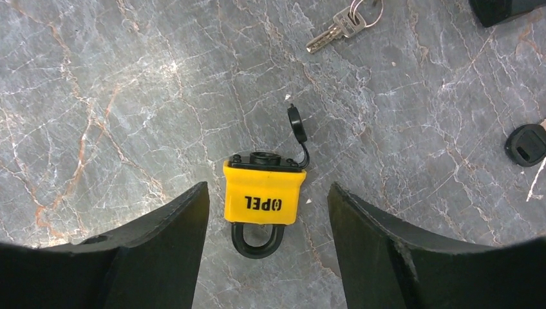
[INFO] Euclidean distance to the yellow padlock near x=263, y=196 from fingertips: 15 millimetres.
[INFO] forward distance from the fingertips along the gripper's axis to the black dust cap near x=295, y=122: 38 millimetres.
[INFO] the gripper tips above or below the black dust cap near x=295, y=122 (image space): Below.
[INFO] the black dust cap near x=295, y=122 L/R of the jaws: Right.
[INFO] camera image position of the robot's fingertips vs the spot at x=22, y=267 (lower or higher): Higher.
